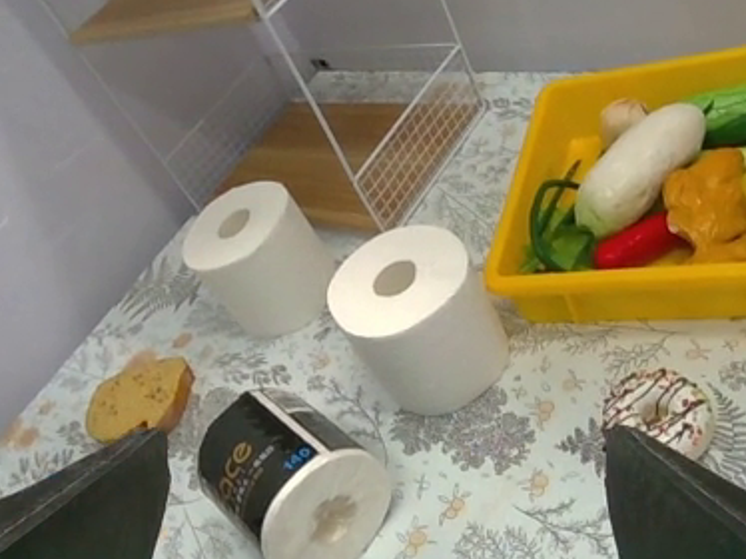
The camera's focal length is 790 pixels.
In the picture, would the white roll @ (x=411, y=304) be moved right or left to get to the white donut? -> Right.
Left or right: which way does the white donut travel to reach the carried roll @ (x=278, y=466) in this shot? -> Left.
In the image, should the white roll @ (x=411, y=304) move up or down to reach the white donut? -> Down.
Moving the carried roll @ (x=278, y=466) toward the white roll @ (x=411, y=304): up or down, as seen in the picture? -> Up.
